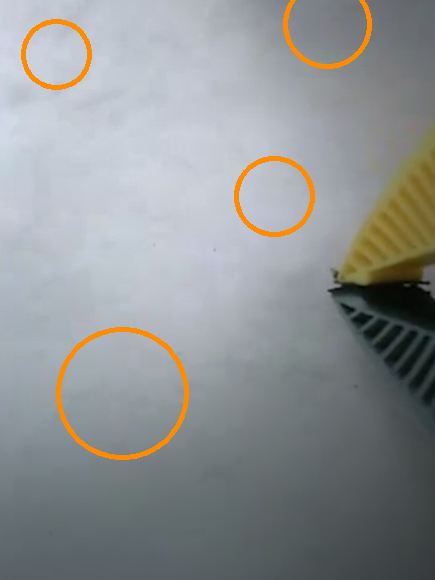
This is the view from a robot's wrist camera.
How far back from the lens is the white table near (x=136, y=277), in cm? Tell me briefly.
Somewhere near 16.6 centimetres.
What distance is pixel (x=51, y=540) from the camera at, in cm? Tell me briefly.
18.6 centimetres or so.
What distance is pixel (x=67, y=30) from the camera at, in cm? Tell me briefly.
16.4 centimetres from the camera.
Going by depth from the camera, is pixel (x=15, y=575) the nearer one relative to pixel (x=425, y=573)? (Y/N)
N
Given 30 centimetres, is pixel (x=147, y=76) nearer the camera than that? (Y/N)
Y
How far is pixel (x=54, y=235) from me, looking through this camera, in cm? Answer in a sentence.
I'd say 17.3 centimetres.
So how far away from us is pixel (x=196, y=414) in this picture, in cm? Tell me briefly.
16.5 centimetres or so.
